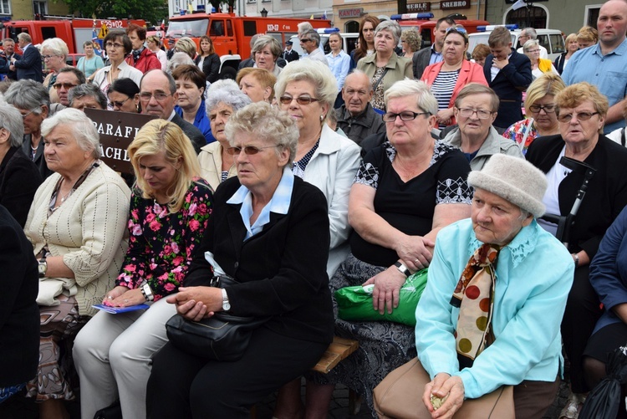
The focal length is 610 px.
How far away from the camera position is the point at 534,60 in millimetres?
9961

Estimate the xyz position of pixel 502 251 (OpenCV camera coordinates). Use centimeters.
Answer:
(84, 18, 271)

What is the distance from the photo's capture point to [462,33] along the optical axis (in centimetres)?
653

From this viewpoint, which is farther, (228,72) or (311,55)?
(228,72)

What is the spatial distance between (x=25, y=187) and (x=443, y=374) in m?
3.08

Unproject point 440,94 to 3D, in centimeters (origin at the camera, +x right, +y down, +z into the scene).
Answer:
(135, -122, 650)

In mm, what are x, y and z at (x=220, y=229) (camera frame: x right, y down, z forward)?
(-485, 104, 3191)

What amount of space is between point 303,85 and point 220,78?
25.6 feet

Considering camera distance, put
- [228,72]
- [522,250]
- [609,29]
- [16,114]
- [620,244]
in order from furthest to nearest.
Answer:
1. [228,72]
2. [609,29]
3. [16,114]
4. [620,244]
5. [522,250]

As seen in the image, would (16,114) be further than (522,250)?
Yes

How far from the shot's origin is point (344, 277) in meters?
3.70

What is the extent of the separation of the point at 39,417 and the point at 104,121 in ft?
7.11

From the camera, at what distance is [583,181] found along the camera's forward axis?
3701mm

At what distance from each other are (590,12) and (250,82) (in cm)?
2356

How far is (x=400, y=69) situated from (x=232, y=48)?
15.7 m

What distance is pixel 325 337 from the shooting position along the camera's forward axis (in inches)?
122

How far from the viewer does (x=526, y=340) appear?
2.60 m

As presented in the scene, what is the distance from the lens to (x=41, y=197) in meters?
4.01

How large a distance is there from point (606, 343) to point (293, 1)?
128 feet

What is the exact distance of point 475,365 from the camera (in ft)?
8.62

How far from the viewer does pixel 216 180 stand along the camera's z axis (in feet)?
14.2

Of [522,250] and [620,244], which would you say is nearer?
[522,250]

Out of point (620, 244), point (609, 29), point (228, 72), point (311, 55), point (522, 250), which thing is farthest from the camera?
point (228, 72)
